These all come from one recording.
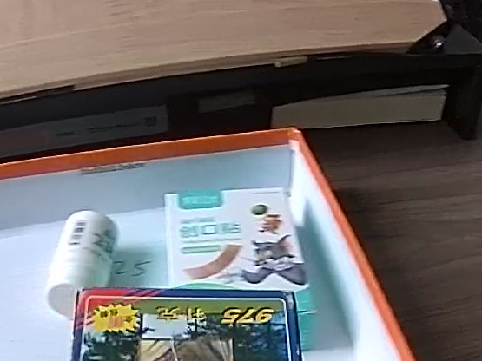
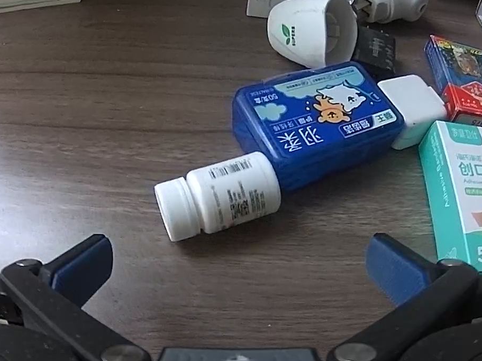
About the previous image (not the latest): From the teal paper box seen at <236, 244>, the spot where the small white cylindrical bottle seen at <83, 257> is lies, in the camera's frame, 7.9 cm to the left, 0.7 cm down and 0.1 cm forward.
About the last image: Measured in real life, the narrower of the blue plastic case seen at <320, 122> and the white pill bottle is the white pill bottle.
